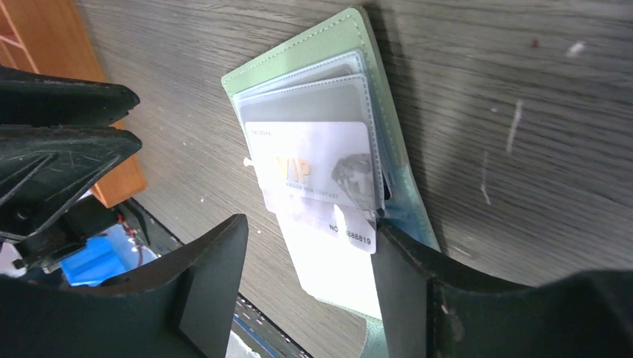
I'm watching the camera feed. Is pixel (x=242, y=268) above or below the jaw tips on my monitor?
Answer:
below
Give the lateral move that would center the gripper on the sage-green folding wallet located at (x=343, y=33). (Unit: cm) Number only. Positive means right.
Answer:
1.4
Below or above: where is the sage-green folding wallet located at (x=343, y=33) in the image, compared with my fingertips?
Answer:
above
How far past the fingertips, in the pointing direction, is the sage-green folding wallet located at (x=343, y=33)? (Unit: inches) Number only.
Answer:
1.3
